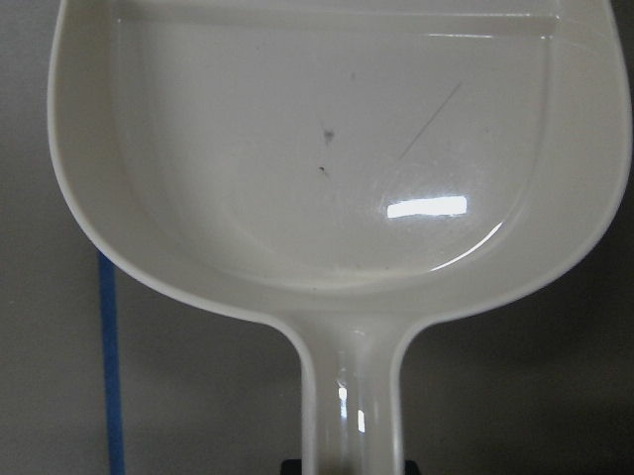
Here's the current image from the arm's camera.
Given the spot at x=234, y=389 and the spot at x=103, y=119, return the one farther from the camera. the spot at x=234, y=389
Depth estimate for the spot at x=599, y=438, please. ~29.8 centimeters
How far away from the viewer does the spot at x=584, y=99 sit? ~21.0 centimeters
Who's farther from the camera here, the spot at x=512, y=237 or the spot at x=274, y=393? the spot at x=274, y=393
The spot at x=103, y=119 from the spot at x=384, y=343, distance? ~16.7 centimeters
What distance is the spot at x=384, y=343 from the camera at? ~15.8 centimeters
Give me the direct distance from the spot at x=274, y=393 to the spot at x=512, y=237. ~17.6 centimeters
What is the true 3D distance from the spot at x=584, y=99 to the spot at x=599, y=438? ~22.2 centimeters
